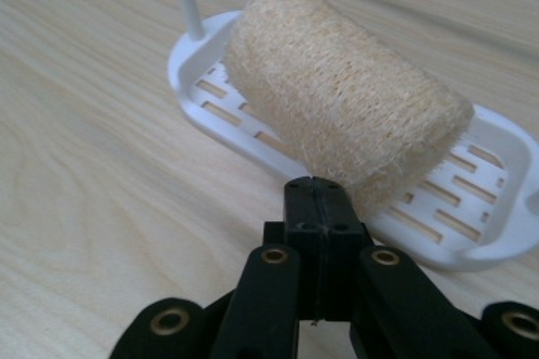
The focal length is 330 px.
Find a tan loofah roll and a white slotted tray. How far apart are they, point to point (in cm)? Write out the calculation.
Tan loofah roll: at (370, 120), depth ≈ 9.4 cm
White slotted tray: at (461, 222), depth ≈ 12.4 cm
Gap across the image ≈ 5.5 cm
Depth gap = 12.4 - 9.4 = 3.0 cm
Straight-line distance = √(gap across the image² + depth gap²) = √(5.5² + 3.0²) = 6.3 cm
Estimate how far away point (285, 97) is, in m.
0.105
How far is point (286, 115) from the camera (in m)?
0.109
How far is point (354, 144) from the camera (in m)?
0.098
